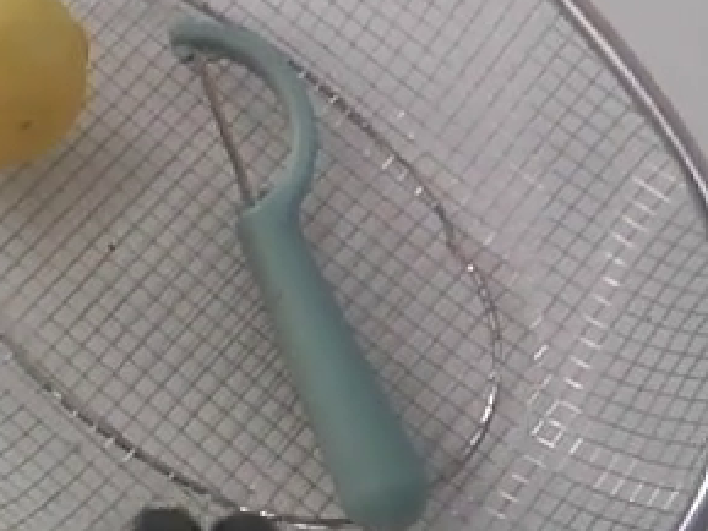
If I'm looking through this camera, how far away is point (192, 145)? About 364 millimeters.
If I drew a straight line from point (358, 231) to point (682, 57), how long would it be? About 116 millimeters.
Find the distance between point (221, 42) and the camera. 363 millimeters, roughly.
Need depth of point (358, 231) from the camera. 363 millimeters from the camera.
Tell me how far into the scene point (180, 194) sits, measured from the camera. Its depth is about 359 millimeters.
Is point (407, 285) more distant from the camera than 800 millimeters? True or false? false
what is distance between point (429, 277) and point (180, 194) 78 millimeters or so.
